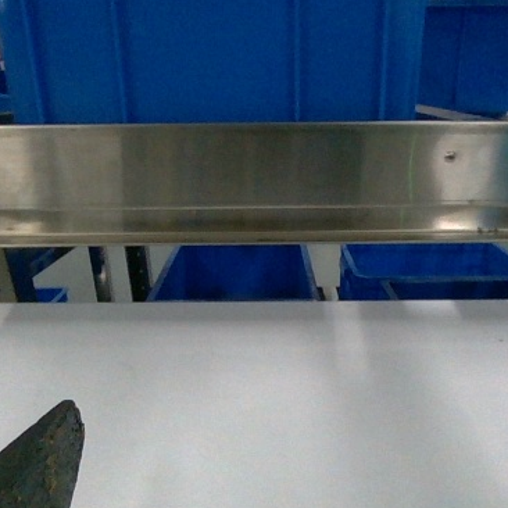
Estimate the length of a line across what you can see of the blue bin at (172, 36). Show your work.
True size ~ 31.7 cm
Edges: (0, 36), (421, 36)
Size in pixels = 421 - 0 = 421 px
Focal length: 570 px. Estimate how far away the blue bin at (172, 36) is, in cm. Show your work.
Distance = focal length * true size / size in pixels = 570 * 31.7 / 421 = 42.9 cm
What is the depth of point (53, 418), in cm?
9.0
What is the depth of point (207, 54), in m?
0.424
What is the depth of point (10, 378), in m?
0.453
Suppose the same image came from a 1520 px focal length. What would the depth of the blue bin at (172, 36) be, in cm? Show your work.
Distance = focal length * true size / size in pixels = 1520 * 31.7 / 421 = 114.5 cm
